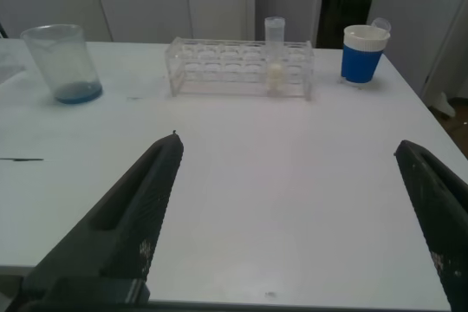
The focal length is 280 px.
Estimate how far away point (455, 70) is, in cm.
164.3
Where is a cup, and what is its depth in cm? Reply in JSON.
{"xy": [55, 42], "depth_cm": 39.1}
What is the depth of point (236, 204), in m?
0.308
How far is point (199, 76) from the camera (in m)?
0.510
